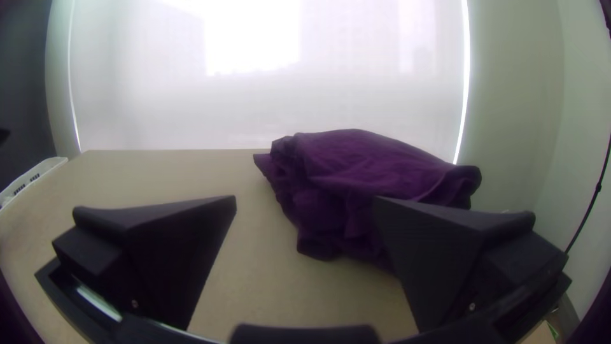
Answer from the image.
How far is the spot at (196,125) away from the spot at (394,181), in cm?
66.3
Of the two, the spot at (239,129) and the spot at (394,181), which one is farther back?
spot at (239,129)
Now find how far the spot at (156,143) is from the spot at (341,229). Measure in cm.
78.4
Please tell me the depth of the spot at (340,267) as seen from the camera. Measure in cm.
21.5
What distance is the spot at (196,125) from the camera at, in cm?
67.2
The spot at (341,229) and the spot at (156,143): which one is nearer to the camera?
spot at (341,229)
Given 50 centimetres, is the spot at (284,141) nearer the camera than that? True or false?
True
